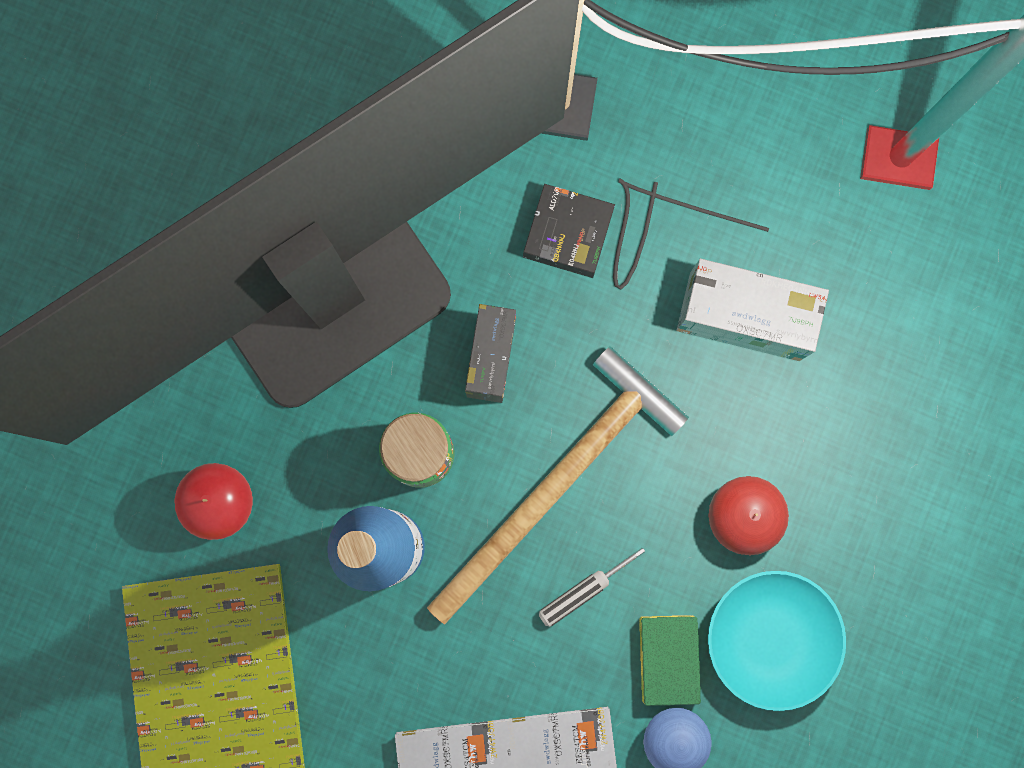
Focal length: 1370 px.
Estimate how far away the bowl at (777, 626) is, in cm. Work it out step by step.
Physical size: about 13.7 cm
Endpoints: (777, 571), (777, 710)
Size in pixels = 710 - 571 = 139 px
Depth = focal length * physical size / size in pixels = 1370 * 13.7 / 139 = 135.0 cm
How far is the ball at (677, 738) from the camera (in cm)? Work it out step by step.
Physical size: about 6.4 cm
Endpoints: (644, 738), (710, 738)
Size in pixels = 710 - 644 = 66 px
Depth = focal length * physical size / size in pixels = 1370 * 6.4 / 66 = 132.8 cm
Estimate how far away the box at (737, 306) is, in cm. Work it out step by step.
Physical size: about 13.8 cm
Endpoints: (685, 294), (820, 327)
Size in pixels = sqrt((820 - 685)^2 + (327 - 294)^2) = 139 px
Depth = focal length * physical size / size in pixels = 1370 * 13.8 / 139 = 136.0 cm
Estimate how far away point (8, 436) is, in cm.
142.7
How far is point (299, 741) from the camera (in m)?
1.383
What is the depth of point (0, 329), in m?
1.440
